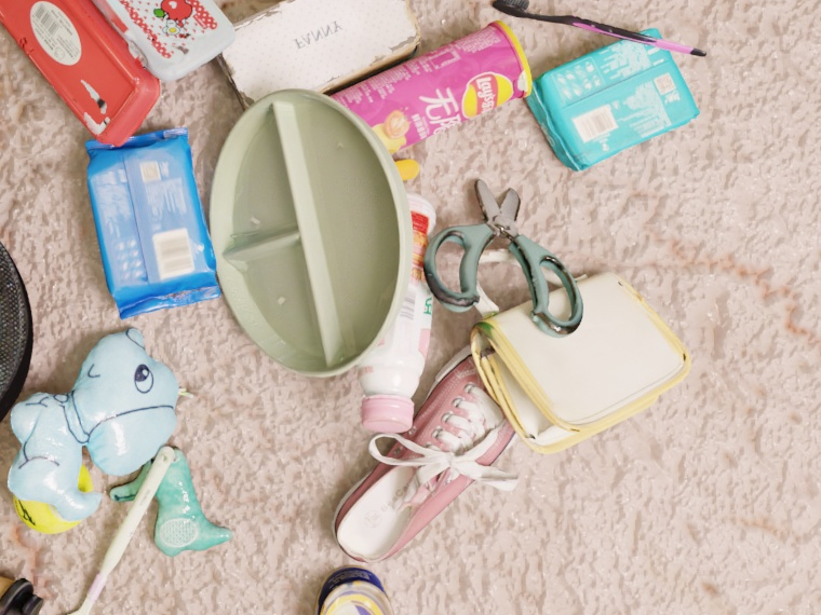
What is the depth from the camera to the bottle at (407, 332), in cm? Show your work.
Edge pixels: (424, 198), (372, 432)
Physical size parallel to the image plane ≈ 19.7 cm
Size in pixels = sqrt((424 - 372)^2 + (432 - 198)^2) = 240 px
Focal length ≈ 990 px
Depth = focal length * physical size / size in pixels = 990 * 19.7 / 240 = 81.3 cm
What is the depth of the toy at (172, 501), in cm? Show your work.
Edge pixels: (146, 464), (199, 550)
Physical size parallel to the image plane ≈ 8.7 cm
Size in pixels = sqrt((199 - 146)^2 + (550 - 464)^2) = 101 px
Depth = focal length * physical size / size in pixels = 990 * 8.7 / 101 = 85.3 cm
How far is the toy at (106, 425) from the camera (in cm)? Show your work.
Edge pixels: (13, 496), (168, 366)
Physical size parallel to the image plane ≈ 16.7 cm
Size in pixels = sqrt((168 - 13)^2 + (496 - 366)^2) = 202 px
Depth = focal length * physical size / size in pixels = 990 * 16.7 / 202 = 81.8 cm
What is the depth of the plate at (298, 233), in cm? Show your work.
Edge pixels: (312, 92), (312, 377)
Physical size parallel to the image plane ≈ 22.8 cm
Size in pixels = 377 - 92 = 285 px
Depth = focal length * physical size / size in pixels = 990 * 22.8 / 285 = 79.2 cm
